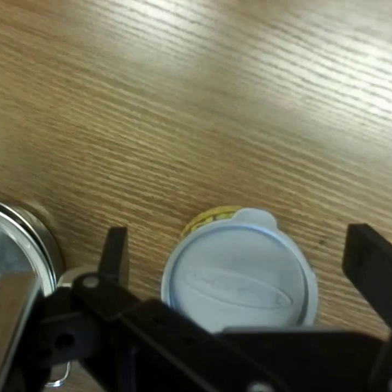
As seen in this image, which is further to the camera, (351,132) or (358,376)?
(351,132)

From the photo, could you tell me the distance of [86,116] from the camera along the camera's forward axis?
0.239 metres

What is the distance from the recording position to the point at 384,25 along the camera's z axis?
0.225 metres

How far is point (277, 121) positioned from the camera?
0.233 meters

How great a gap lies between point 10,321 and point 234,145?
168 mm

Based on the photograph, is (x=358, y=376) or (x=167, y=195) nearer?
(x=358, y=376)

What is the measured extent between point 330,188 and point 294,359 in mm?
162

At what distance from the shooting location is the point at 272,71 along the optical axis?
231mm

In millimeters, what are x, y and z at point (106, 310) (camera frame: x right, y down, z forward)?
(-22, 28, 97)

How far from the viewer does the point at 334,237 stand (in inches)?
9.32

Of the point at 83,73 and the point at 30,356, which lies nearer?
the point at 30,356

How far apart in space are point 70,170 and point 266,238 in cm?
13.2

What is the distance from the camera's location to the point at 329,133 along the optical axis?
0.232 m

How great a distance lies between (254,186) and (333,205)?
0.046 meters

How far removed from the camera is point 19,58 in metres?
0.237

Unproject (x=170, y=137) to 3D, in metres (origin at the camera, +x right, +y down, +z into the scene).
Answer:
(-0.016, -0.035, 0.237)

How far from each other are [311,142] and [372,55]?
0.057 metres

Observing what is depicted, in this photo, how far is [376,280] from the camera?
0.141 metres

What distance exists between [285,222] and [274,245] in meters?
0.064

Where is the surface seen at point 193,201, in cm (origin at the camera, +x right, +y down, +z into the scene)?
(-0.1, 0.3, 24.0)

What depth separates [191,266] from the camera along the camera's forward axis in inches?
7.09
